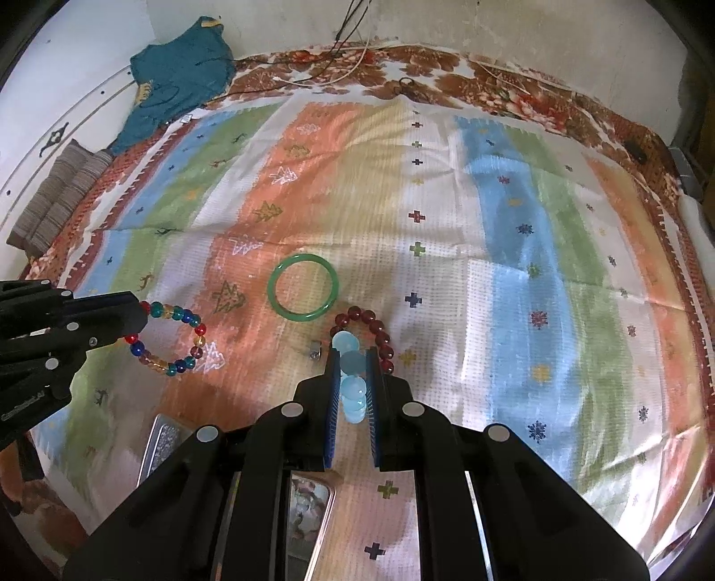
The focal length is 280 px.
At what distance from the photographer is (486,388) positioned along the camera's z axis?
0.719 feet

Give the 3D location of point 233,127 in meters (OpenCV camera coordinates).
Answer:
(-0.262, -0.349, 0.459)

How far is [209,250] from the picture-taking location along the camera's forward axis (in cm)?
28.8

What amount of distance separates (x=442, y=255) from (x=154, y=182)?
52.8cm

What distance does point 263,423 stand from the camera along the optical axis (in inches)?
2.78

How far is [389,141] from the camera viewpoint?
0.39 metres

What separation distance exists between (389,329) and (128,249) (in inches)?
15.64

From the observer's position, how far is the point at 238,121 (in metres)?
0.47

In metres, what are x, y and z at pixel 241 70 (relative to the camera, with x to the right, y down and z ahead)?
(-0.376, -0.721, 0.613)

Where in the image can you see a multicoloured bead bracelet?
(172, 338)

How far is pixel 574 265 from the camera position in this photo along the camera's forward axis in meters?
0.28

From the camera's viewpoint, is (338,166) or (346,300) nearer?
(346,300)

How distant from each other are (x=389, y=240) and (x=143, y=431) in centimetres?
33.1

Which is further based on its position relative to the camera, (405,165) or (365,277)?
(405,165)

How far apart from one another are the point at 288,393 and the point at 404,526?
0.497 ft

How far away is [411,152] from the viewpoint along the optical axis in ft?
1.24

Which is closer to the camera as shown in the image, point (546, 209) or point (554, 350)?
point (554, 350)

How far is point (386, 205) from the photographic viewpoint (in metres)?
0.32
